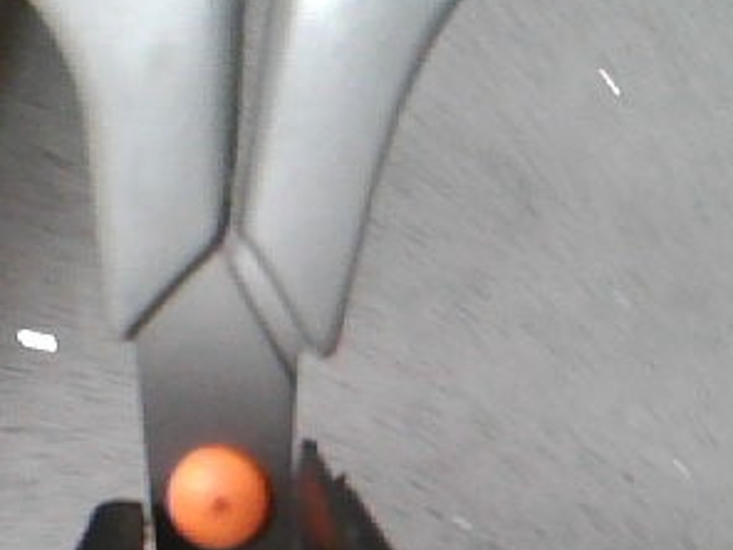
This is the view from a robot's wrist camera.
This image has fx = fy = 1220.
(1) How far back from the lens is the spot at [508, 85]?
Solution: 18.5 inches.
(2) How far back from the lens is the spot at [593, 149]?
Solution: 18.4 inches.
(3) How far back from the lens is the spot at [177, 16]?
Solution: 3.5 inches.
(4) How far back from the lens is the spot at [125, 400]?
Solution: 15.8 inches.
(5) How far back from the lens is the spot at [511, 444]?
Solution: 16.6 inches.
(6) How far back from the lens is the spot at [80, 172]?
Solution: 16.8 inches.
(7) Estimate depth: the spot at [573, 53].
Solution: 18.9 inches.
